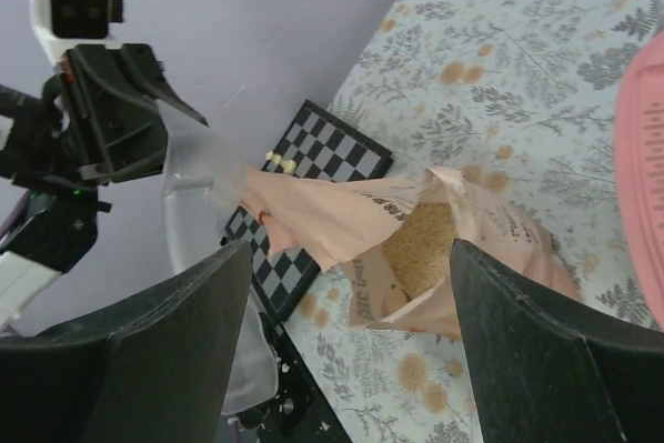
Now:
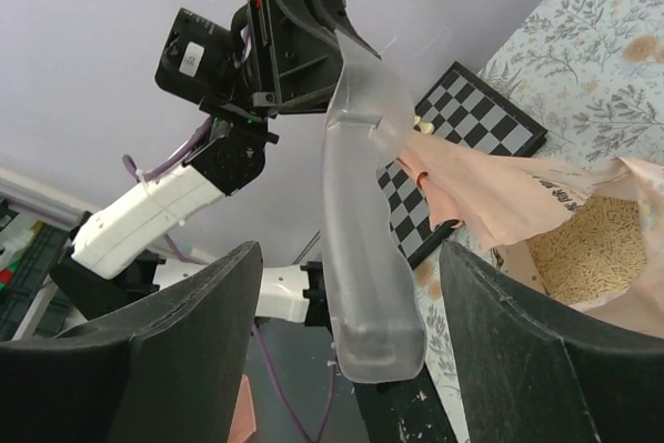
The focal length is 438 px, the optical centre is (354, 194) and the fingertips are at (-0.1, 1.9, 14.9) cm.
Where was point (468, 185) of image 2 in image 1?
[307, 215]
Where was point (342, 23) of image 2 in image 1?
[163, 90]
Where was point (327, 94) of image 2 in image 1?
[160, 159]
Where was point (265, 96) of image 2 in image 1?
[95, 167]
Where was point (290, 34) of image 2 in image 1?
[111, 104]
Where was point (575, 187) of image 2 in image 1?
[404, 198]
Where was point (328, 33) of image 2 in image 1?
[150, 102]
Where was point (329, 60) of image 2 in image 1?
[156, 127]
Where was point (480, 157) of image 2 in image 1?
[321, 186]
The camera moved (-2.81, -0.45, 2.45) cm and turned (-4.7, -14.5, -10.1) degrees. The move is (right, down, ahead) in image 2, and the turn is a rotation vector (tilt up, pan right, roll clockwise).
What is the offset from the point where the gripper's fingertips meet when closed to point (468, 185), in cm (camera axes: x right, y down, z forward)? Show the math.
Same point in image 1: (307, 215)
Lens distortion: small
Corrected for the turn = (307, 215) rotated by (4.7, 14.5, 10.1) degrees = (418, 180)
Shift in x = 418 - 468 = -50 px
Pixels from centre = 418 - 354 = 64 px
Depth = (focal length × move right - pixels from centre × move ahead) / shift = (438 × (-2.81) - 64 × 2.45) / (-50) = (-1230.78 - 156.8) / (-50) = -1387.58 / (-50) = 27.8 cm
Right of the camera = (x - centre x) × depth / focal length = (468 - 354) × 27.8 / 438 = 7.2 cm
Down from the camera = (y - centre y) × depth / focal length = (185 - 194) × 27.8 / 438 = -0.6 cm
From the fingertips = (right, down, depth) - fingertips = (7.2, -0.6, 27.8) - (-0.1, 1.9, 14.9) = (7.3, -2.5, 12.9) cm
Between the fingers? no
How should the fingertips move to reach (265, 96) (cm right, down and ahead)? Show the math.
Same point in image 1: (95, 167)
Lens distortion: small
Corrected for the turn = (95, 167) rotated by (4.7, 14.5, 10.1) degrees = (236, 104)
Shift in x = 236 - 265 = -29 px
Pixels from centre = 236 - 354 = -118 px
Depth = (focal length × move right - pixels from centre × move ahead) / shift = (438 × (-2.81) - (-118) × 2.45) / (-29) = (-1230.78 - (-289.1)) / (-29) = -941.68 / (-29) = 32.5 cm
Right of the camera = (x - centre x) × depth / focal length = (265 - 354) × 32.5 / 438 = -6.6 cm
Down from the camera = (y - centre y) × depth / focal length = (96 - 194) × 32.5 / 438 = -7.3 cm
From the fingertips = (right, down, depth) - fingertips = (-6.6, -7.3, 32.5) - (-0.1, 1.9, 14.9) = (-6.5, -9.2, 17.6) cm
Between the fingers? no
